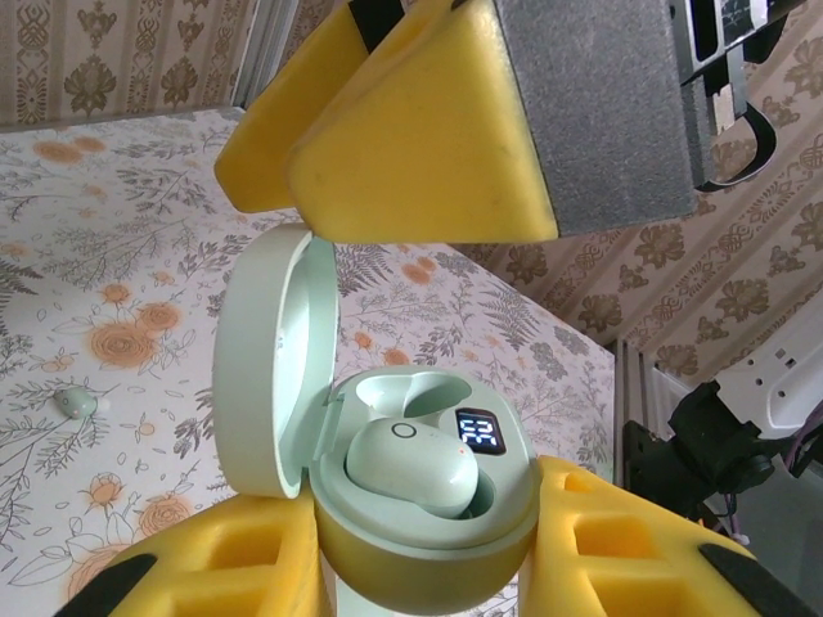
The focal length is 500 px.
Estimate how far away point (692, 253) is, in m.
0.712
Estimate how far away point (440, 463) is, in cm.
7.4
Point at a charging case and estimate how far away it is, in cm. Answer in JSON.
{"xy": [423, 540], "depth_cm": 6.8}
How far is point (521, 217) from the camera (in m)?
0.073
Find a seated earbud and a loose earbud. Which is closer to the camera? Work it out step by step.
Seated earbud: at (412, 468), depth ≈ 7.4 cm
Loose earbud: at (77, 404), depth ≈ 31.2 cm
Comparison: 7.4 < 31.2
Closer: seated earbud
